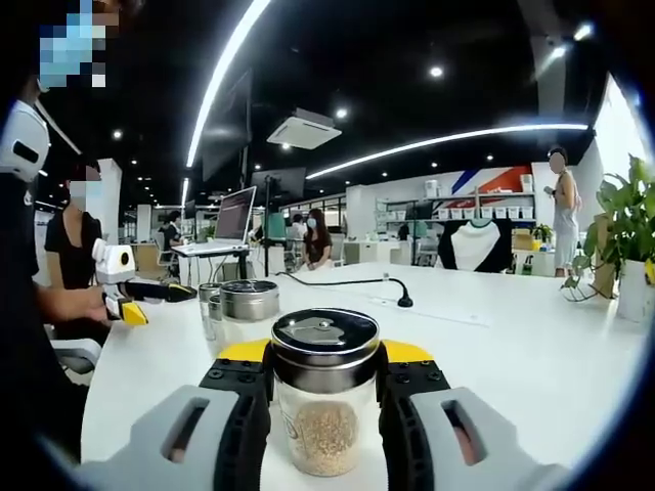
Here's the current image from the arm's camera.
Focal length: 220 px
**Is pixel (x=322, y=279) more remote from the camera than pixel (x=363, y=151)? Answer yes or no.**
No.

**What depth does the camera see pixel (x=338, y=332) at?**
0.09 metres.

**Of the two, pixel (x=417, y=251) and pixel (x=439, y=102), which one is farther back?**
Pixel (x=417, y=251).

